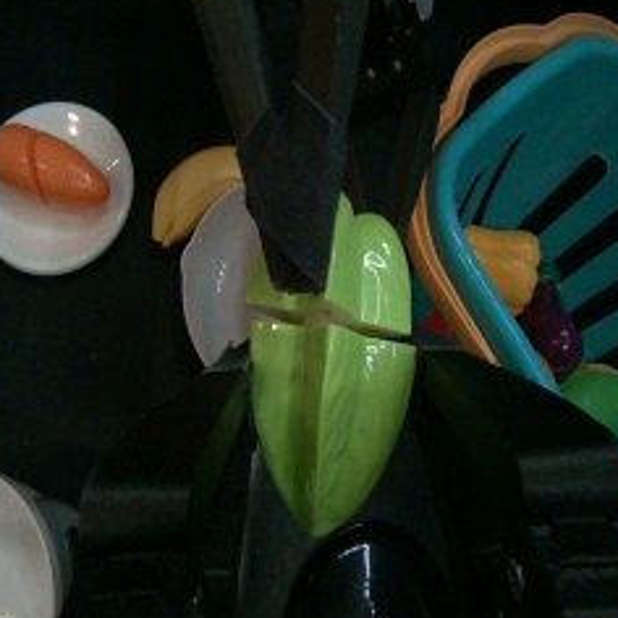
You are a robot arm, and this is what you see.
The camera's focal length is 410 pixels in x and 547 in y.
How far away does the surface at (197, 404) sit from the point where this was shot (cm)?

Around 9.6cm

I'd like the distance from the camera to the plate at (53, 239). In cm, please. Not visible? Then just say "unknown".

Around 26.1cm

